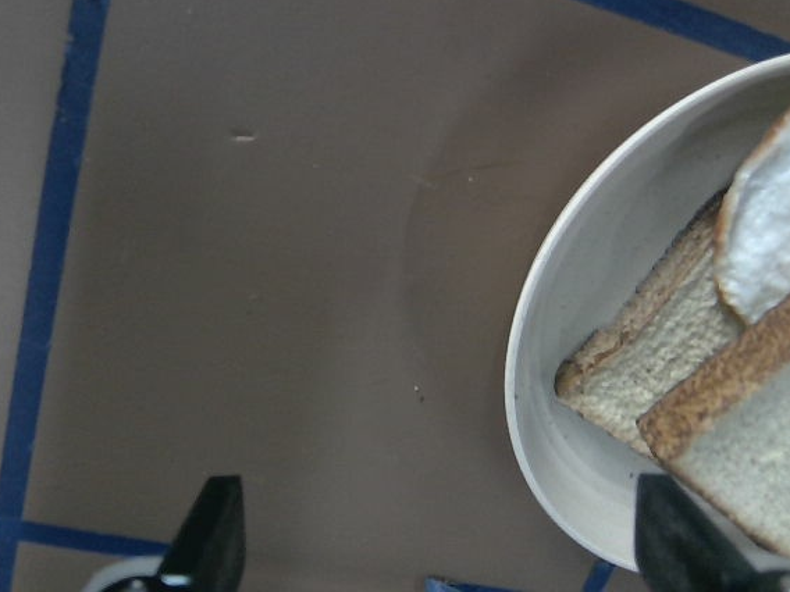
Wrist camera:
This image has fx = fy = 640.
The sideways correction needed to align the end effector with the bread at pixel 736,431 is 0.101 m to the right.
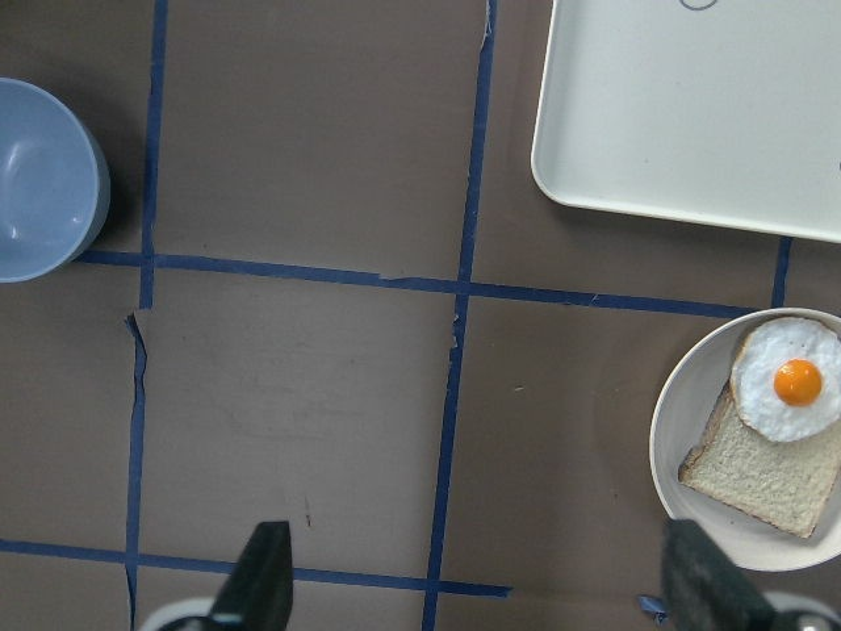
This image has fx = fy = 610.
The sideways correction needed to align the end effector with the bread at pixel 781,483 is 0.255 m to the right.
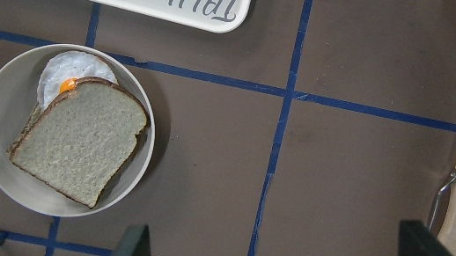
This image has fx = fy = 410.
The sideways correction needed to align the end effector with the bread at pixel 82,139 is 0.191 m to the left.
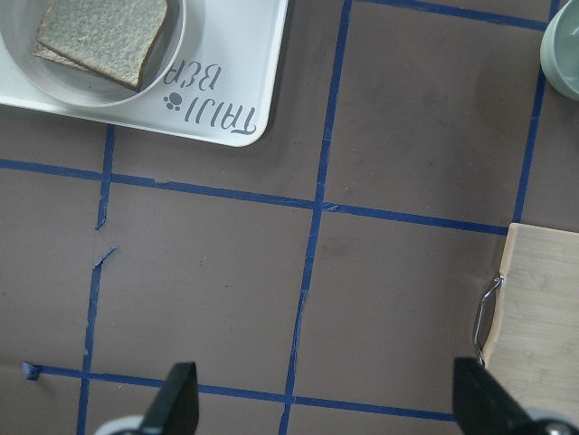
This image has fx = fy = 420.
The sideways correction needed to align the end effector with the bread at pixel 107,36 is 0.201 m to the left.
